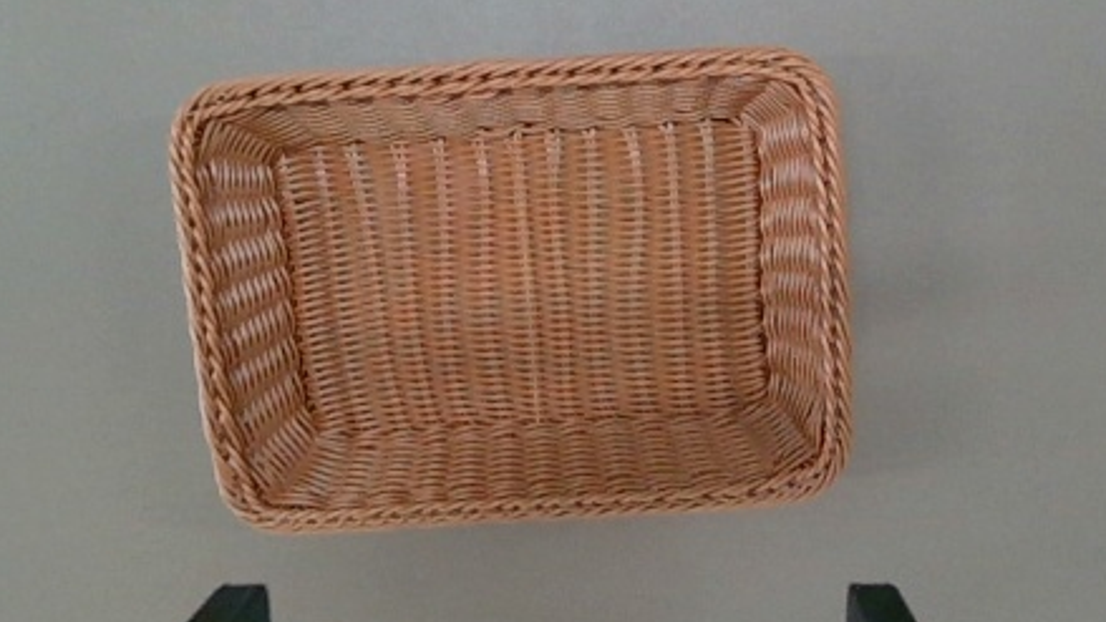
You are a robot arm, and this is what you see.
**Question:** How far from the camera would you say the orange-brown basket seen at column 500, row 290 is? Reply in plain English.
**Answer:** The camera sees the orange-brown basket seen at column 500, row 290 at a depth of 0.563 m.

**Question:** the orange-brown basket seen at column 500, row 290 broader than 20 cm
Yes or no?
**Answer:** Yes

